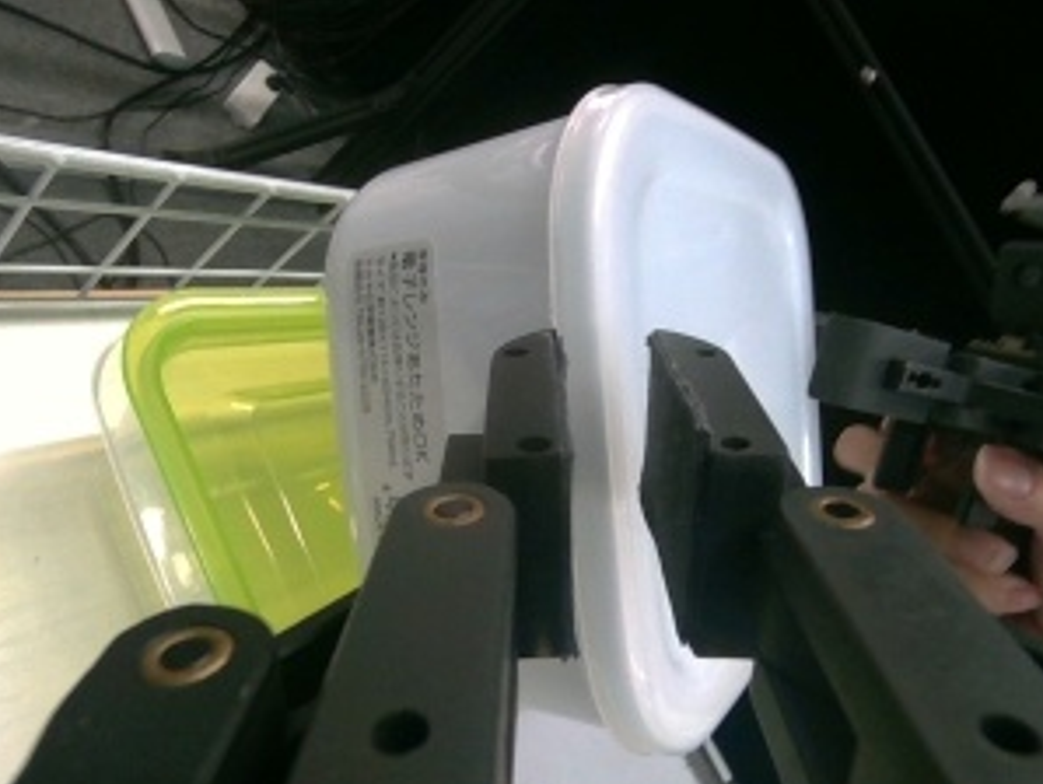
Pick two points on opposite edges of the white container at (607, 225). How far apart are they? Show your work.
Physical size ≈ 10.9 cm
Edge pixels: (555, 123), (605, 719)
Size in pixels = √((605 − 555)² + (719 − 123)²) = 598 px
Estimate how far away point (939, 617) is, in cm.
6.0
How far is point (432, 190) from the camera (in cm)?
15.3
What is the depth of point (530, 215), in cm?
13.5
